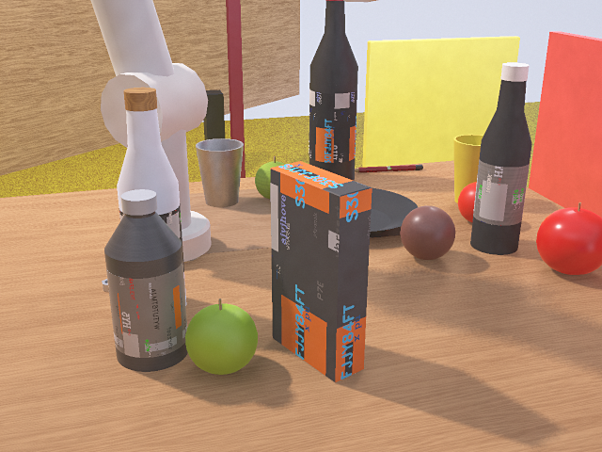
The cup at column 220, row 170 appears at a camera distance of 980 millimeters.
The pencil at column 388, row 169 and the box at column 320, row 266 sit about 622 millimeters from each other.
The camera's distance to the box at column 320, row 266 comes out to 577 millimeters.
From the bottle at column 146, row 287 to the cup at column 220, row 170 it is 417 millimeters.
Point column 344, row 194 lies at roughly 538 millimeters from the camera.
The camera depth at the bottle at column 146, row 287 is 584 millimeters.
The depth of the pencil at column 388, row 169 is 1170 millimeters.
